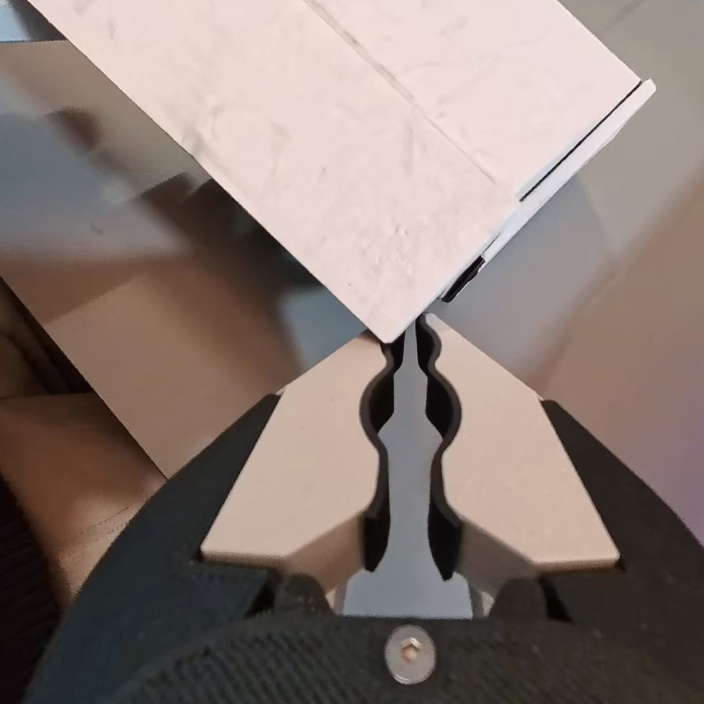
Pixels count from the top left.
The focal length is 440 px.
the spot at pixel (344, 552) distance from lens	2.7 inches
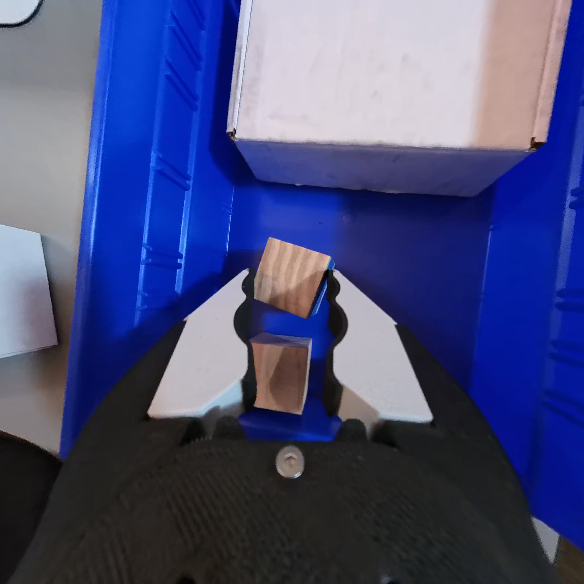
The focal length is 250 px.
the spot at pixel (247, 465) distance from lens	1.9 inches
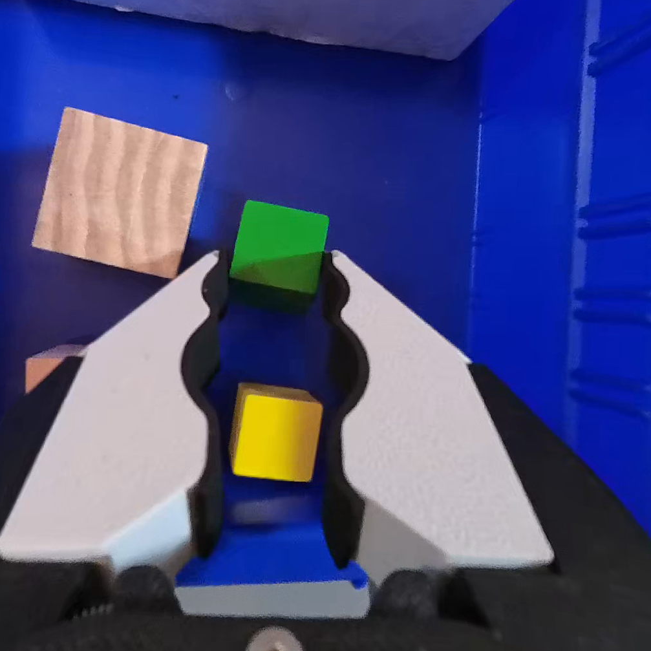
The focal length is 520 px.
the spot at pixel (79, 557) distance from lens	2.4 inches
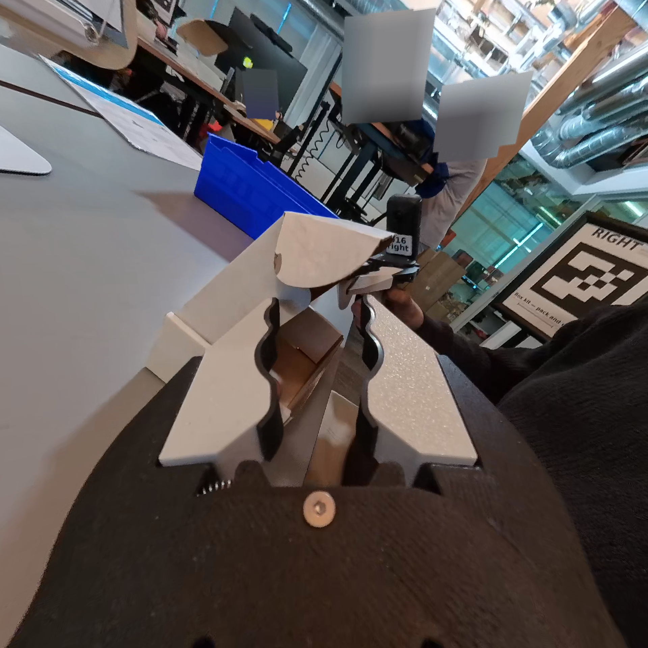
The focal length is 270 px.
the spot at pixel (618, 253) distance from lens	24.2 inches
